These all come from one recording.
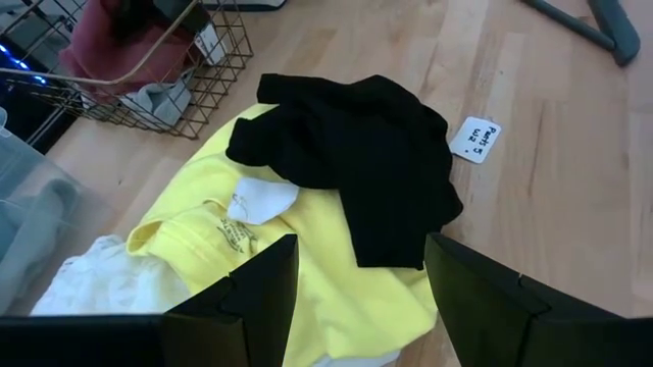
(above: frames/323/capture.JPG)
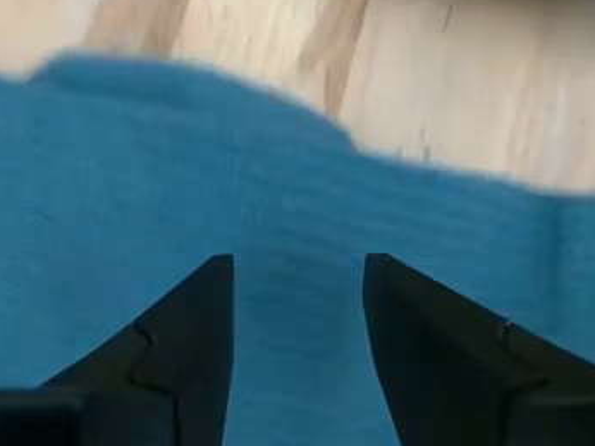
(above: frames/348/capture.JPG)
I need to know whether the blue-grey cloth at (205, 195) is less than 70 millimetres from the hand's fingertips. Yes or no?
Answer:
Yes.
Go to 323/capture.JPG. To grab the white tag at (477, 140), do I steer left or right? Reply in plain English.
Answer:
Right, judging by the image.
